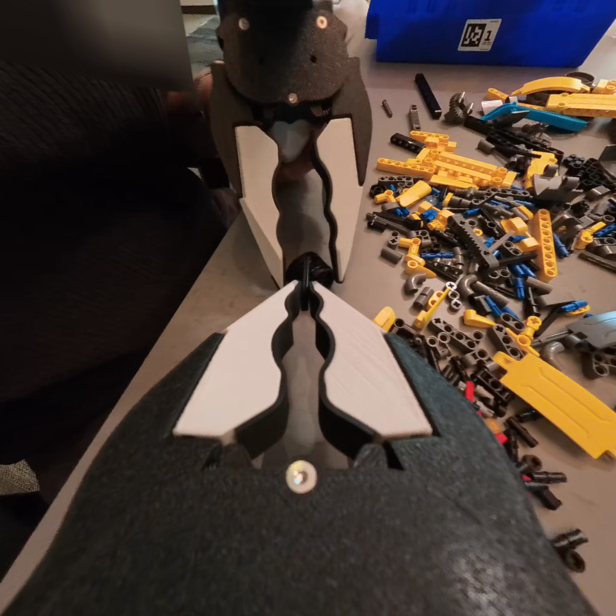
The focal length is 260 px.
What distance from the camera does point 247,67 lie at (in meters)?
0.152

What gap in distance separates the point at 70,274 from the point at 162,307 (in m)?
0.067

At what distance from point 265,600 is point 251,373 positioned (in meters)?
0.049

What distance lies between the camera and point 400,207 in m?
0.234

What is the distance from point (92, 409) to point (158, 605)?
0.923 feet

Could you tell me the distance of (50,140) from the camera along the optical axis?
16.4cm

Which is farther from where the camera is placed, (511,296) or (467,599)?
(511,296)

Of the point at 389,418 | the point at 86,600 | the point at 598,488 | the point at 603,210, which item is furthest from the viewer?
the point at 603,210

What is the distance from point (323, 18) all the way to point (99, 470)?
0.229 meters

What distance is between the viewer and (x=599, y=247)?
0.648 feet

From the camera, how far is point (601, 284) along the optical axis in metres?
0.188

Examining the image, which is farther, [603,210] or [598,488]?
[603,210]

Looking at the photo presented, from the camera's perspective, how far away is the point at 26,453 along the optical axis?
25.2 cm

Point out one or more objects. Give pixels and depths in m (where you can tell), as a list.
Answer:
- blue bin (489, 29): 0.337 m
- hub (309, 268)
- axle (305, 295)

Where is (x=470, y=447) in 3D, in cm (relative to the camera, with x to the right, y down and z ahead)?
(3.8, 3.3, 6.1)

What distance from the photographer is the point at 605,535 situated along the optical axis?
0.122 metres

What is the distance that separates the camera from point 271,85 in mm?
155

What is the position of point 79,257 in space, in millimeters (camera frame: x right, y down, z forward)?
(-172, -38, 201)
